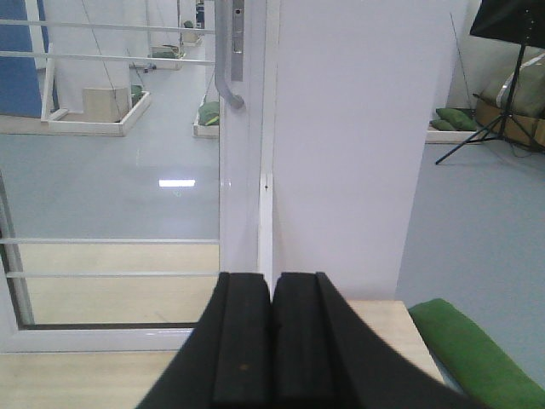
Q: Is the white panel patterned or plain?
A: Mostly plain
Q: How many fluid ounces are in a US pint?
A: There are 16 US fluid ounces in a US pint.
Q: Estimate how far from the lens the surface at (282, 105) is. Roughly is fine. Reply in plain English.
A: As far as I can tell, the surface at (282, 105) is 102 centimeters from the camera.
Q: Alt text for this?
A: A black gripper faces a white-framed glass door and a white panel, with a green cushion-like object on the right.
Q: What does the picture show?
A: It shows a robot gripper's view of a white-framed door with a grey handle, a pale wood-coloured surface, and a grey floor with a black tripod in the background.
